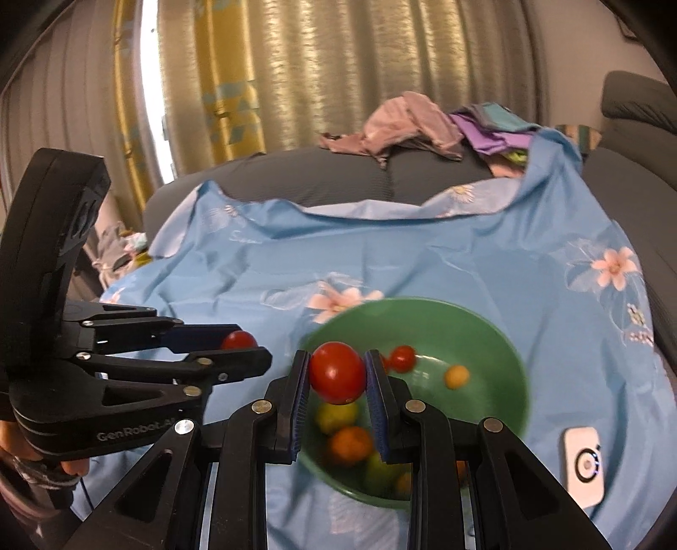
depth at the surface at (405,482) (centimeters) ... 14.2
distance from camera to the surface at (264,143) (centimeters) ... 83.7
the surface at (177,146) distance from viewpoint (centimeters) ... 76.7
front-most of the surface at (480,376), the surface at (322,171) ... surface at (480,376)
range to the surface at (422,363) (centimeters) ... 24.7
